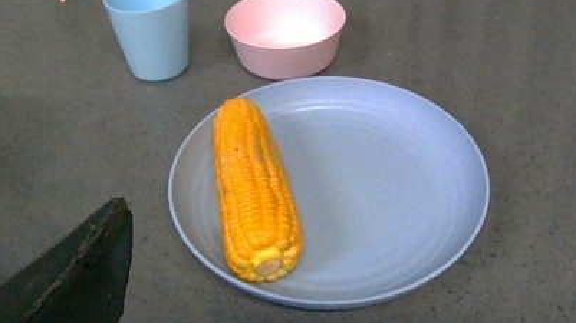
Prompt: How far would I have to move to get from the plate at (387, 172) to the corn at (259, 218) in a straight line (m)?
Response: 0.124 meters

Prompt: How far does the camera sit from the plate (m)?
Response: 0.428 meters

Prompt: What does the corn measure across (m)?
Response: 0.045 meters

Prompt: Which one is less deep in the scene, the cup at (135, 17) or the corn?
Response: the corn

